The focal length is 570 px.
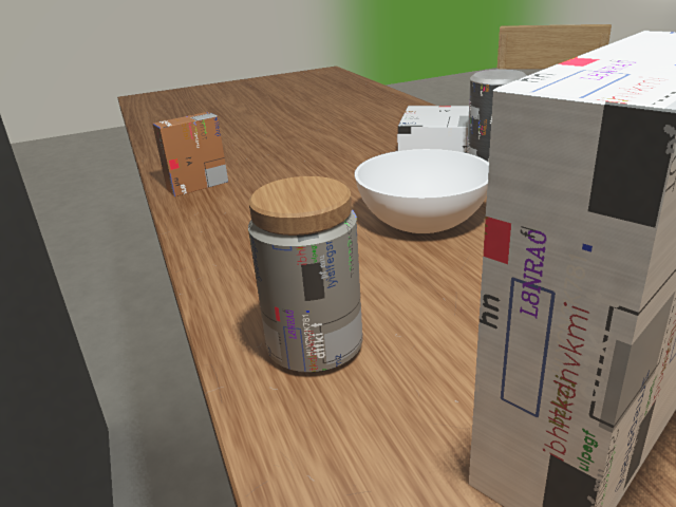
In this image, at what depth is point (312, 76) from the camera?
1.349 metres

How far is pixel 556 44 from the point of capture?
2.315 meters

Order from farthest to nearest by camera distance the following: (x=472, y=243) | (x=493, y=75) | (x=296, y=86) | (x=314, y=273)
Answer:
(x=296, y=86)
(x=493, y=75)
(x=472, y=243)
(x=314, y=273)

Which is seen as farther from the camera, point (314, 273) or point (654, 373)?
point (314, 273)

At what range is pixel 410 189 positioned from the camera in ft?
2.151

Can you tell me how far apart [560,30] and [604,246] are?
2391mm

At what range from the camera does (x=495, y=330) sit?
261 millimetres

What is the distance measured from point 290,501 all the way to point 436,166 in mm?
433

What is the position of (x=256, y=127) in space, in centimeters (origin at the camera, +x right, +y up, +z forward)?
(-14.1, 21.8, 99.1)

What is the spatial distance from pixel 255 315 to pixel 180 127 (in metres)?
0.324

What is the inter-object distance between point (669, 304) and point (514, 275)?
68mm

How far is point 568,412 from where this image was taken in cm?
24.9

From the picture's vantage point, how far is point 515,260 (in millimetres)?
238

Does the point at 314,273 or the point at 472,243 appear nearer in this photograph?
the point at 314,273

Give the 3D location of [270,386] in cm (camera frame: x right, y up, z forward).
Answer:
(-4.7, -9.2, 40.0)

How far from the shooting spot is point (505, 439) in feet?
0.930

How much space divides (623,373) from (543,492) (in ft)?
0.295

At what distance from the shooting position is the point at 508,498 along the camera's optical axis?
0.298 m

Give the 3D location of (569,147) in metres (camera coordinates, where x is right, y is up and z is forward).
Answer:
(0.082, 0.038, 0.204)

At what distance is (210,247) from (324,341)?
24.7cm

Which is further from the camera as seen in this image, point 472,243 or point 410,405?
point 472,243

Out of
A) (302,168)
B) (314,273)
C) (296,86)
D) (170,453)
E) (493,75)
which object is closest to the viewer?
(314,273)

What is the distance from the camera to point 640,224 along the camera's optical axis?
197 millimetres
